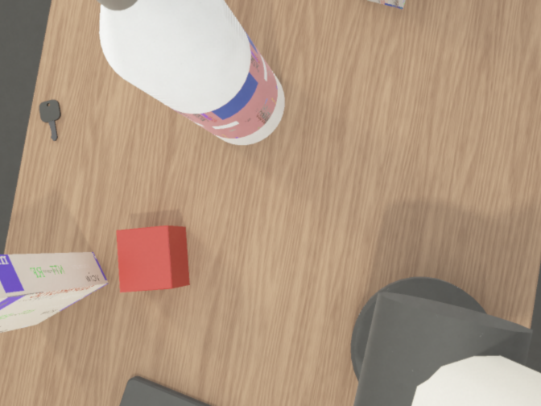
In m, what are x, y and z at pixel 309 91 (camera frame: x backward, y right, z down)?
(-0.621, 0.040, -0.115)

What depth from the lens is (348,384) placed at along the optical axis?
594 millimetres

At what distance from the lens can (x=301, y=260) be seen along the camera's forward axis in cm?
61.1

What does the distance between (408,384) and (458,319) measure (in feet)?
0.164

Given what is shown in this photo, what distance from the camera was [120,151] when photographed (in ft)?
2.158

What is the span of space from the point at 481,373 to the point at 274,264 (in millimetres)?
308

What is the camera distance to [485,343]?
352 mm

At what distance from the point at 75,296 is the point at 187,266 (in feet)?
0.388

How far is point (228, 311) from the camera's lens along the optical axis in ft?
2.042

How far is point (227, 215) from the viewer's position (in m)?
0.629

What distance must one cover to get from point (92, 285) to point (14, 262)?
11.1 centimetres

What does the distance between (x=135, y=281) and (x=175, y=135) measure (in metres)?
0.162

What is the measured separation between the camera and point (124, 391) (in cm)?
62.8

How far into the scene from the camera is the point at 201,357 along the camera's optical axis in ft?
2.050

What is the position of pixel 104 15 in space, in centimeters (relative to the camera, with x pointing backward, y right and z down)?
(-36.7, -10.0, -11.3)

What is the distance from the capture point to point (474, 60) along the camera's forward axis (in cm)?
59.1

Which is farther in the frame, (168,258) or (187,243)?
(187,243)

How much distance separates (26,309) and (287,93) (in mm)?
328

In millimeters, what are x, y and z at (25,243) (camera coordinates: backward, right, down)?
(-672, -270, 45)
